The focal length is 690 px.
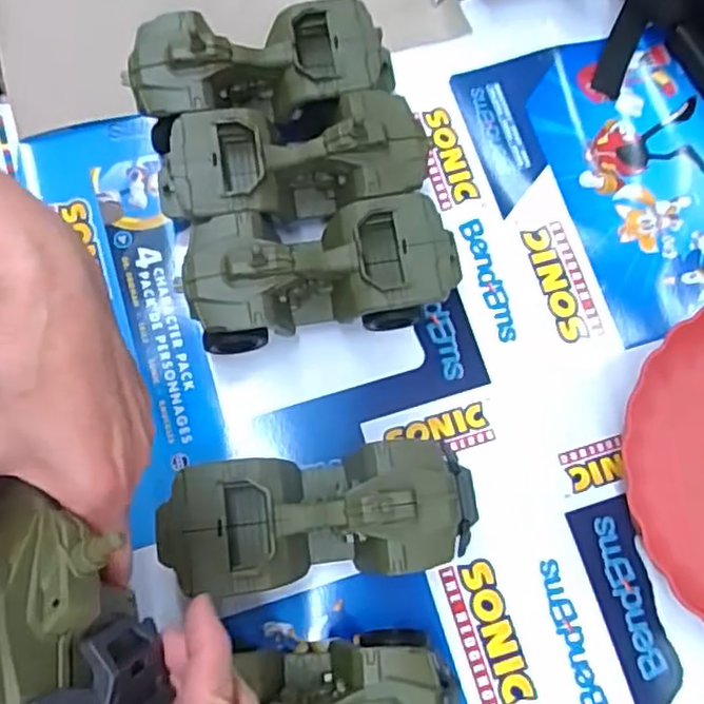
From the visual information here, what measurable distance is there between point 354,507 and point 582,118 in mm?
371

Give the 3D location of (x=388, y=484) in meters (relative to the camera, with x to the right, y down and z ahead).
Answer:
(0.022, 0.080, 0.418)

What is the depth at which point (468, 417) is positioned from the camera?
1.654ft

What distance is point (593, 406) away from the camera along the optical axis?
0.51 m

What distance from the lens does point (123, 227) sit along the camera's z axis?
52.3 cm

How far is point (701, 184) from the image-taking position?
0.55m

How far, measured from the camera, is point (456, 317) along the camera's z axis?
0.52m

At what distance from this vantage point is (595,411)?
50.5 centimetres

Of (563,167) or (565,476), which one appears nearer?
(565,476)

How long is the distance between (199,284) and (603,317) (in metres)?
0.30

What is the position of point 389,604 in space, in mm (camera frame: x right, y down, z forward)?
(25, 170, 466)

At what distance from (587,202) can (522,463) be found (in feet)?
0.70

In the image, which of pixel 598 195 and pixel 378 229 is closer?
pixel 378 229

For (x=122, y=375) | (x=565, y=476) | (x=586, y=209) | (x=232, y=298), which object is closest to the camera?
(x=122, y=375)

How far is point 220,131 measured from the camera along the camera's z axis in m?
0.48

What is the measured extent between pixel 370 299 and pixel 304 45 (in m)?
0.21

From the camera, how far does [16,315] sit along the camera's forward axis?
0.24 metres

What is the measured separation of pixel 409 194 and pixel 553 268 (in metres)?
0.14

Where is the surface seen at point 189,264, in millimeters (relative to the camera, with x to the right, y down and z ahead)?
(-106, -57, 452)

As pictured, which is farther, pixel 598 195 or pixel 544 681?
pixel 598 195

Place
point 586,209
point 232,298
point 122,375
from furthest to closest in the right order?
point 586,209, point 232,298, point 122,375

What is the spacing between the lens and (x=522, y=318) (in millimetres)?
519

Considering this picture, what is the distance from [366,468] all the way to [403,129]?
0.774 feet
